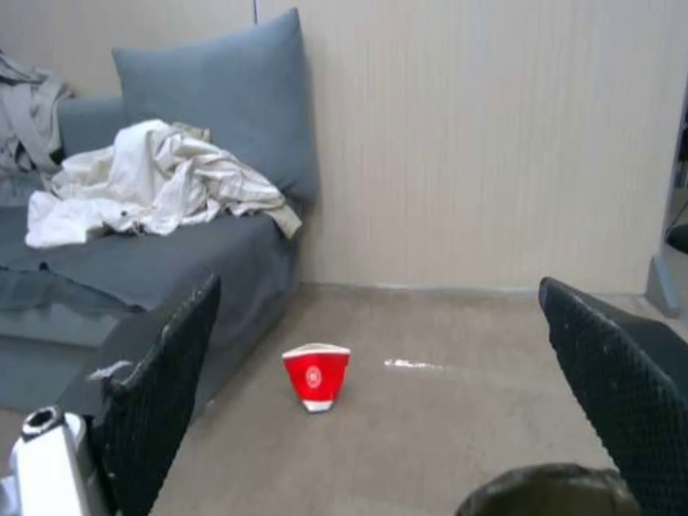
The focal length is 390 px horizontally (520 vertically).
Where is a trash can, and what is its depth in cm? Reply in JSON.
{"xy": [556, 503], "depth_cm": 35.1}
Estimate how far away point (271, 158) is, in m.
1.225
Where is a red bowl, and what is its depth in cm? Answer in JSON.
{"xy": [317, 366], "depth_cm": 86.9}
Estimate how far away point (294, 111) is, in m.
1.230
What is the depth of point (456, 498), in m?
0.674
